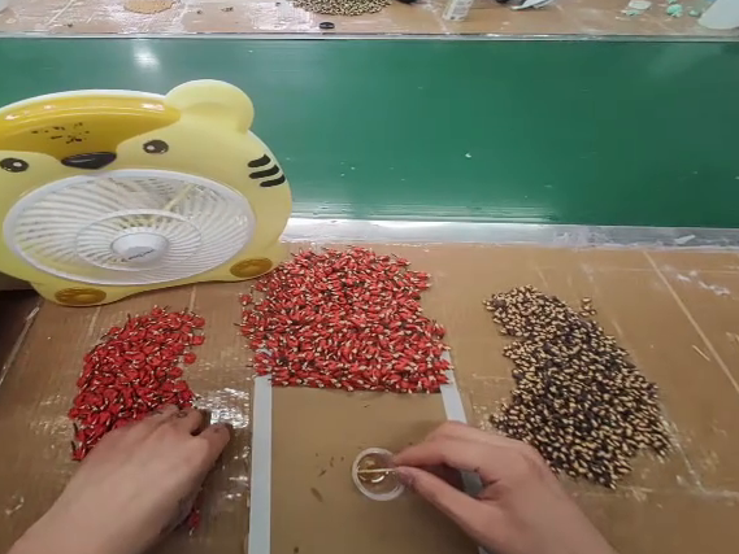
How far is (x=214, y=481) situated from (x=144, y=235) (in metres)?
0.27

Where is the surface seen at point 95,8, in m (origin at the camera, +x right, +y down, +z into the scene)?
(-0.602, -0.796, 0.669)

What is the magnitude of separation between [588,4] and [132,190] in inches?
46.46

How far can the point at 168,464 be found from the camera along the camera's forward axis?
0.27 metres

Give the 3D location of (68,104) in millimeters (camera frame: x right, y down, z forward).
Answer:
(-154, -116, 165)

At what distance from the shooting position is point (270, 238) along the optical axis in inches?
14.14

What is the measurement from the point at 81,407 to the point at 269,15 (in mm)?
980

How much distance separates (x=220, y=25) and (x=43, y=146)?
816 mm

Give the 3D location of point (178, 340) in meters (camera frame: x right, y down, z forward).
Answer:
(-0.184, 0.083, 0.391)

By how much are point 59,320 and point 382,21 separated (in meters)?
0.95

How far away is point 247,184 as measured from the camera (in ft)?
0.88

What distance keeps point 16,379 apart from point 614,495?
520 mm

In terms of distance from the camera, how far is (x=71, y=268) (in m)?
0.30

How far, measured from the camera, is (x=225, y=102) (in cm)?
21.1

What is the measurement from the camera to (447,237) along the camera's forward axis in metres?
0.52

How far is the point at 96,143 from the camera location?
0.19m

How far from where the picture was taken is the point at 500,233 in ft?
1.76

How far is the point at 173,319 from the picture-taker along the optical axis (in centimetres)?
39.9
